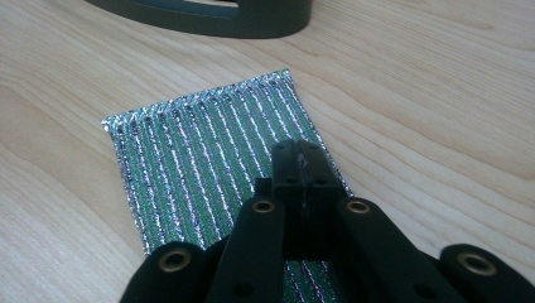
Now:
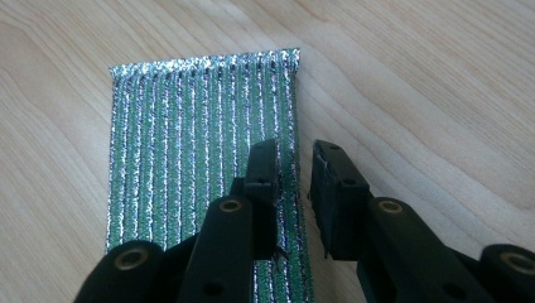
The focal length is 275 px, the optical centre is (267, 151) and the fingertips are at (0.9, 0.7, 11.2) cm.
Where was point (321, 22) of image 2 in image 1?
[313, 56]
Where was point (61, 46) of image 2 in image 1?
[56, 97]
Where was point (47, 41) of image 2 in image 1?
[39, 94]
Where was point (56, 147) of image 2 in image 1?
[53, 200]
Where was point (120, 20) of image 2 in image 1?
[122, 70]
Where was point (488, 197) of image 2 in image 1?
[501, 175]
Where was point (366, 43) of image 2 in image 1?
[356, 69]
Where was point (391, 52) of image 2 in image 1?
[378, 73]
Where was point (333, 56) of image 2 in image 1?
[332, 80]
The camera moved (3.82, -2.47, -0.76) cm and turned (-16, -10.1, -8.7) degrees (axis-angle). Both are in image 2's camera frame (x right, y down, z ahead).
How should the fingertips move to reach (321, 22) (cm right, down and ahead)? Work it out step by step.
Same point in image 1: (313, 56)
Lens distortion: small
With the camera's turn undone = (313, 56) rotated by (16, 10.1, 8.7) degrees = (401, -36)
Disparity in x = 401 - 321 = 80 px
Pixels from centre = 401 - 267 = 134 px
Depth = (focal length * move right - pixels from centre * move ahead) / disparity = (275 * 3.82 - 134 * (-0.76)) / 80 = (1050.5 - (-101.84)) / 80 = 1152.34 / 80 = 14.4 cm
Right of the camera = (x - centre x) * depth / focal length = (321 - 267) * 14.4 / 275 = 2.8 cm
Down from the camera = (y - centre y) * depth / focal length = (22 - 151) * 14.4 / 275 = -6.8 cm
Offset = (right, down, depth) - fingertips = (2.8, -6.8, 14.4) - (0.9, 0.7, 11.2) = (1.9, -7.5, 3.2) cm
Between the fingers? no
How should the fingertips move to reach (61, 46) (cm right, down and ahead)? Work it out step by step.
Same point in image 1: (56, 97)
Lens distortion: small
With the camera's turn undone = (56, 97) rotated by (16, 10.1, 8.7) degrees = (122, -7)
Disparity in x = 122 - 61 = 61 px
Pixels from centre = 122 - 267 = -145 px
Depth = (focal length * move right - pixels from centre * move ahead) / disparity = (275 * 3.82 - (-145) * (-0.76)) / 61 = (1050.5 - 110.2) / 61 = 940.3 / 61 = 15.4 cm
Right of the camera = (x - centre x) * depth / focal length = (61 - 267) * 15.4 / 275 = -11.5 cm
Down from the camera = (y - centre y) * depth / focal length = (46 - 151) * 15.4 / 275 = -5.9 cm
Offset = (right, down, depth) - fingertips = (-11.5, -5.9, 15.4) - (0.9, 0.7, 11.2) = (-12.4, -6.6, 4.2) cm
Between the fingers? no
